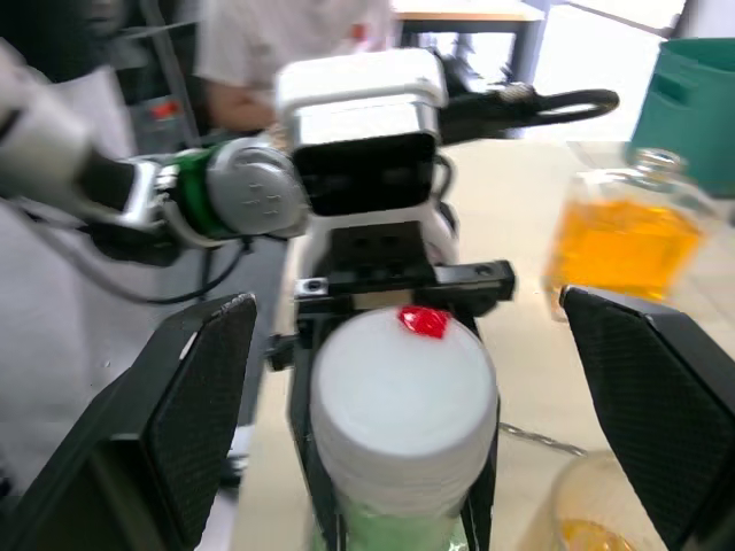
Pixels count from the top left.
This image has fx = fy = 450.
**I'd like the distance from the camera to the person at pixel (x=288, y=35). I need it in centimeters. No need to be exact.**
Somewhere near 91 centimetres.

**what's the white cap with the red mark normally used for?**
It closes the bottle so the contents don't spill.

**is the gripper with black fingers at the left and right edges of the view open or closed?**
It's open

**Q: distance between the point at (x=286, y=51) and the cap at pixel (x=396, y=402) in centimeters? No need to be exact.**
99 centimetres

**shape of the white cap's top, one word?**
Round

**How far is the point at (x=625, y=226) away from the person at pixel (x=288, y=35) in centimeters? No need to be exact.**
Around 82 centimetres, point to point.

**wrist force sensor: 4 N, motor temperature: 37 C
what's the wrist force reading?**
4 N

